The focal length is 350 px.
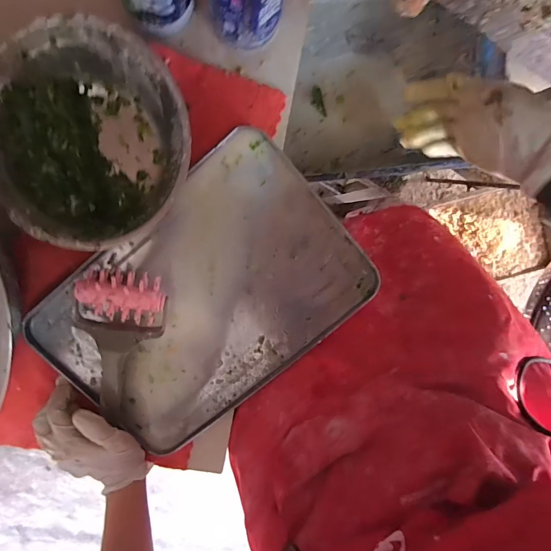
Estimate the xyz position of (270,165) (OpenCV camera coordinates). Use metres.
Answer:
(-0.007, -0.116, 0.380)

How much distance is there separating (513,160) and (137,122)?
1.199 ft

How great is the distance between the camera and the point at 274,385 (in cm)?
39.9

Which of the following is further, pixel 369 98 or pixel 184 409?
pixel 369 98

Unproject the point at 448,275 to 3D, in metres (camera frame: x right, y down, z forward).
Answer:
(0.216, 0.002, 0.457)

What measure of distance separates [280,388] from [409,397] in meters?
0.139

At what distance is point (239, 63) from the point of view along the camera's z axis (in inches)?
14.63

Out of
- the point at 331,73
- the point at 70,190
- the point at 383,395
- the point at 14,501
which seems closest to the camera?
the point at 70,190

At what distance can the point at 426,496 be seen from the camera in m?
0.295

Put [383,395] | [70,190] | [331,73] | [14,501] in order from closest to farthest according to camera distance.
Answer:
[70,190], [383,395], [331,73], [14,501]

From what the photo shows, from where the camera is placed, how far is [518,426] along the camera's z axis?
1.039 ft

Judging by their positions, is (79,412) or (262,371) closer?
(79,412)

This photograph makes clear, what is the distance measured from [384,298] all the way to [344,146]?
32.7cm

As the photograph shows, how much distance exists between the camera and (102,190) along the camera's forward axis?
35.9cm

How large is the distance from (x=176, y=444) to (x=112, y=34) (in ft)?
1.427

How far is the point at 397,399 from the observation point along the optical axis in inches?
15.28

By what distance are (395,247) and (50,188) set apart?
0.426 meters

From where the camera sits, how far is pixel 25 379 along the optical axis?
38.6 cm

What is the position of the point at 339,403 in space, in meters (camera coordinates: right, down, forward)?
(0.070, 0.143, 0.388)

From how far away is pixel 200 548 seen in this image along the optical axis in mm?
1337

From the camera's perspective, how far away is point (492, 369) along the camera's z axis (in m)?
0.370

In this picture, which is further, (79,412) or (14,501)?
(14,501)

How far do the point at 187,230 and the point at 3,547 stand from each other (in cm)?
169.7
